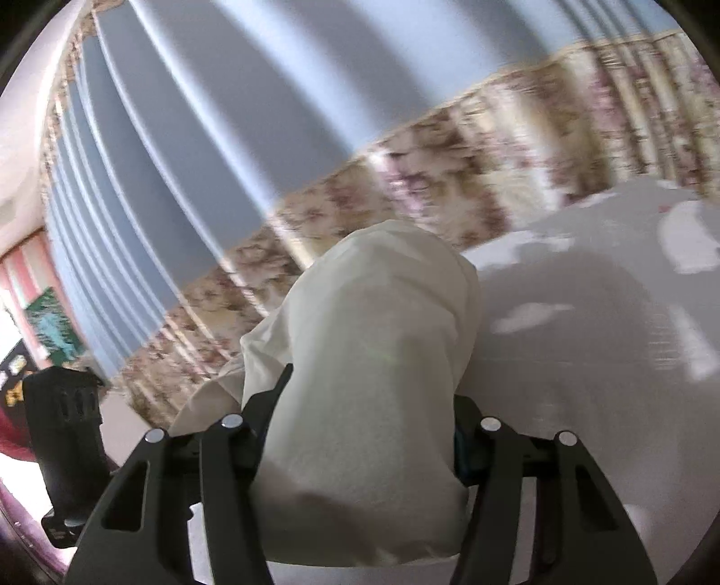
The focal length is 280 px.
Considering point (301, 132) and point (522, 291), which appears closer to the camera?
point (522, 291)

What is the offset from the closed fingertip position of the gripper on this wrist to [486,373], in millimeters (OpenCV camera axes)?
(107, 30, 85)

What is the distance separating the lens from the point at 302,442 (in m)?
0.072

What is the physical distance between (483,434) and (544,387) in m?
0.131

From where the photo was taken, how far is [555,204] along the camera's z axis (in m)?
0.373

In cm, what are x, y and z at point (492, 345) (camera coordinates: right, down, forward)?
(12.3, 4.7, 23.6)

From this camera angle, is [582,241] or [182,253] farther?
[182,253]

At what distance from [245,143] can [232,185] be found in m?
0.149

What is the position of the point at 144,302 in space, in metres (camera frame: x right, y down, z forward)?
(-0.886, 0.028, 0.884)

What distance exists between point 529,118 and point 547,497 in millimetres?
479

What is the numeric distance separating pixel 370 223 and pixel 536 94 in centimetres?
43.8

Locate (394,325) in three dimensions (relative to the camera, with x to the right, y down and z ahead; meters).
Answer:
(0.012, 0.010, 0.097)

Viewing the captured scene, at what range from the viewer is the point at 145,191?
0.582 m

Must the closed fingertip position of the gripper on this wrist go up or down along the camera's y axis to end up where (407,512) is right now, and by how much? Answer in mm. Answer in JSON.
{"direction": "down", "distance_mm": 21}

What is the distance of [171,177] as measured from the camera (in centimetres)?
54.3

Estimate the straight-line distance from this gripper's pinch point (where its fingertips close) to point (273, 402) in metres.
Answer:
0.050

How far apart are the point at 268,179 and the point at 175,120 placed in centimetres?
37.8

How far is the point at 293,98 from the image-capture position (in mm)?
467

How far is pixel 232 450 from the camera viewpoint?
2.64 inches

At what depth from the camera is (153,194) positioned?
0.595 meters

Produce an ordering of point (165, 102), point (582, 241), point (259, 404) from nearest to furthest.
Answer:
point (259, 404) < point (582, 241) < point (165, 102)

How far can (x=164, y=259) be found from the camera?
629 millimetres

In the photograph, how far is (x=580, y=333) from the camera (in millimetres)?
172

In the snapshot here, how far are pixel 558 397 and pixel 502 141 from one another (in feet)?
1.406

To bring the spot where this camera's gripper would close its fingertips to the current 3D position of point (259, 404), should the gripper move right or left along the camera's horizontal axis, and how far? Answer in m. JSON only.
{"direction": "left", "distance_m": 0.037}

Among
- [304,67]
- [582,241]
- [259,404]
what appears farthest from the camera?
[304,67]

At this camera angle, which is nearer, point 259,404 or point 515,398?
point 259,404
